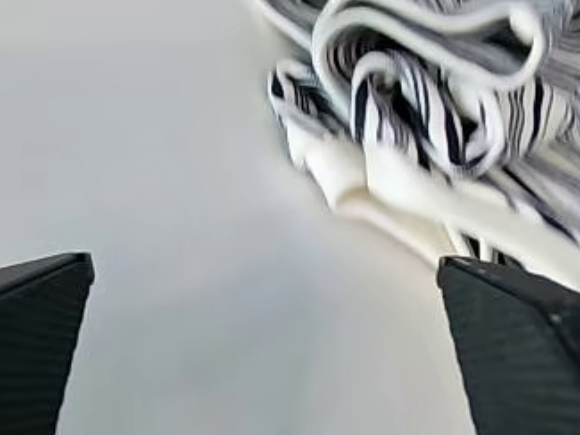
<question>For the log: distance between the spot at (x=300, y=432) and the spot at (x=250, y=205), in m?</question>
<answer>0.078 metres</answer>
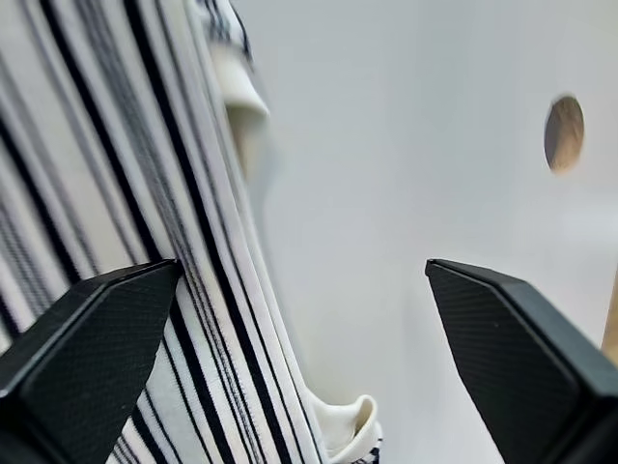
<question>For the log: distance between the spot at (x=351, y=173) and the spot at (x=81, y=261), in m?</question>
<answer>0.100 metres</answer>
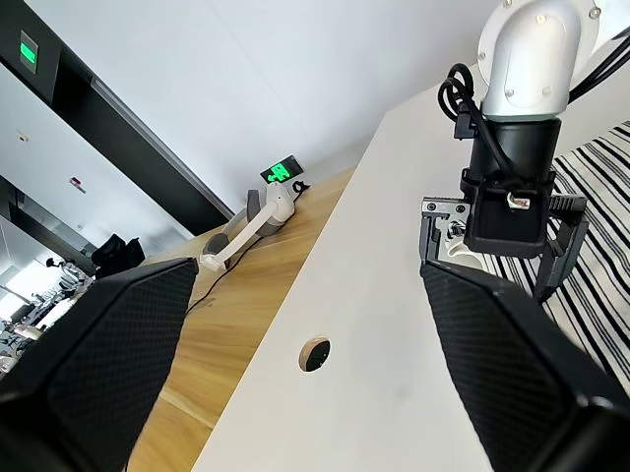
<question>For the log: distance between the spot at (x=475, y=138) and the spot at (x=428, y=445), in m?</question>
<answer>0.236 metres</answer>
